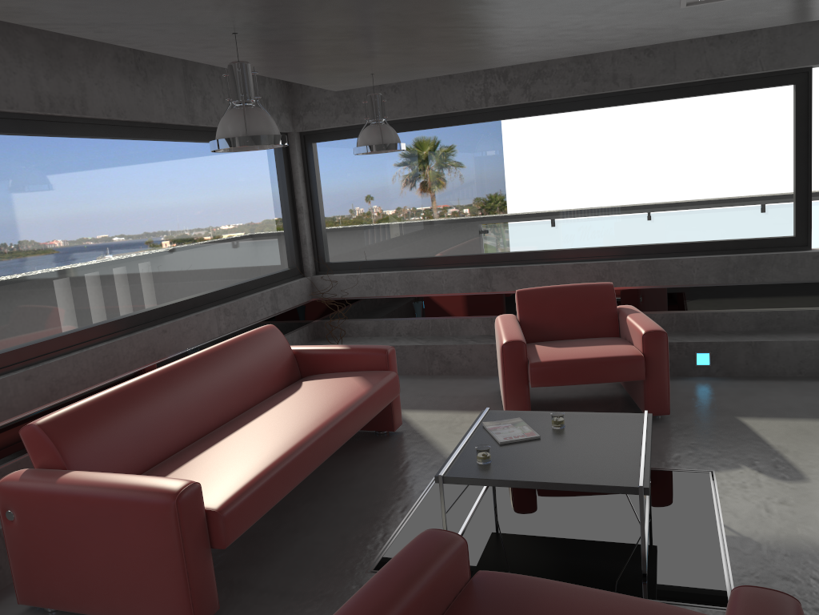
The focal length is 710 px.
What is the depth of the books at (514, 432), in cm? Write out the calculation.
Edge pixels: (482, 423), (539, 438)
Actual size ≈ 32.8 cm
Size in pixels = sqrt((539 - 482)^2 + (438 - 423)^2) = 59 px
Distance = focal length * actual size / size in pixels = 710 * 32.8 / 59 = 394.7 cm
